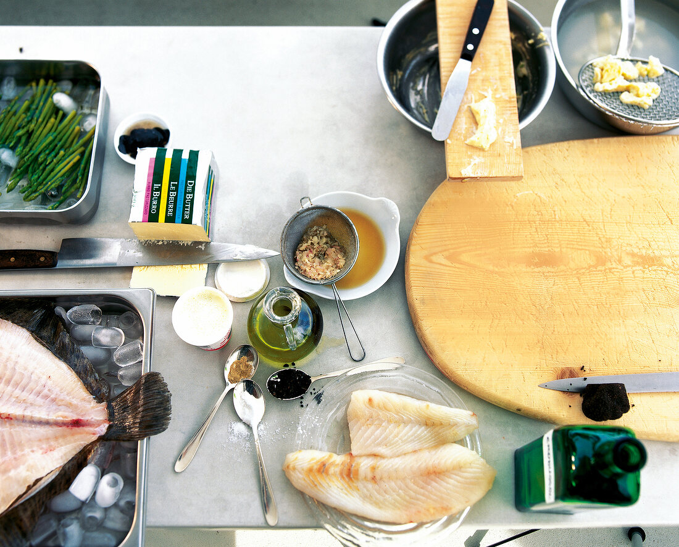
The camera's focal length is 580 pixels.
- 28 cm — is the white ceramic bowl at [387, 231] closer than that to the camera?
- No.
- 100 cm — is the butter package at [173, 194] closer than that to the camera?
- Yes.
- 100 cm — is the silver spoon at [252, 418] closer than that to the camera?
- Yes.
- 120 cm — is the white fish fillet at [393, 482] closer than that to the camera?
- Yes.
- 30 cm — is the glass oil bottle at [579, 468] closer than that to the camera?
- No.
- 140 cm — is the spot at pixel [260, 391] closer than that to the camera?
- Yes.
